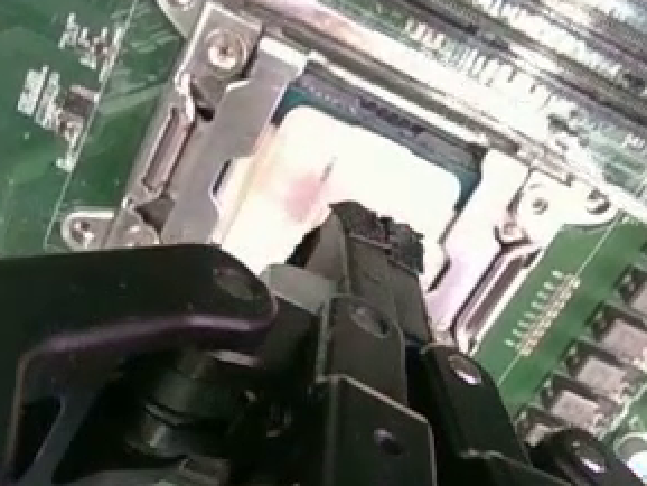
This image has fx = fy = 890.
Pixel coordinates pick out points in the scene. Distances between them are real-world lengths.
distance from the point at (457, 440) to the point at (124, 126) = 4.2 in
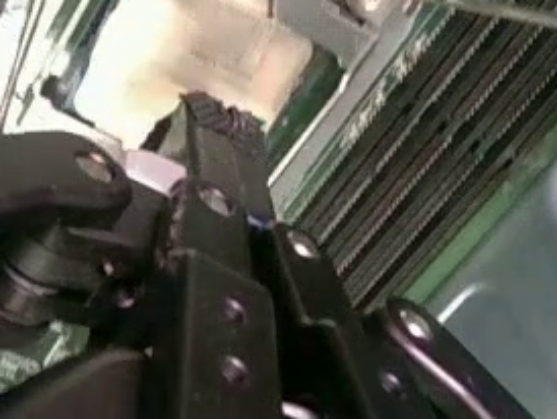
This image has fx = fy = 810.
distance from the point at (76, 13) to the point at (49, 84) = 0.7 in
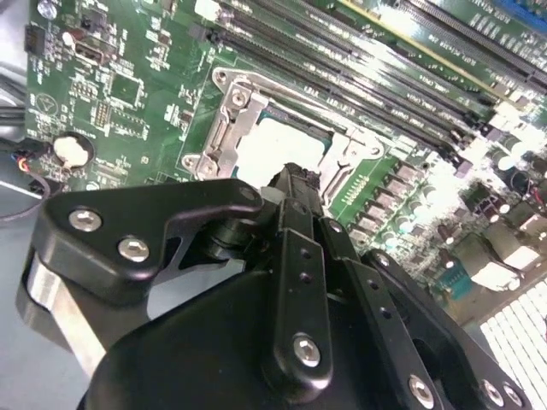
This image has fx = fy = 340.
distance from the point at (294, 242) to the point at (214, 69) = 4.6 in
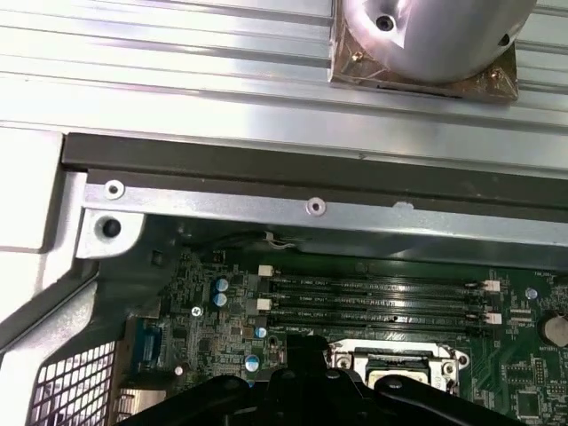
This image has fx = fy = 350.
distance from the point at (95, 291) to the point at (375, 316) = 7.2 in
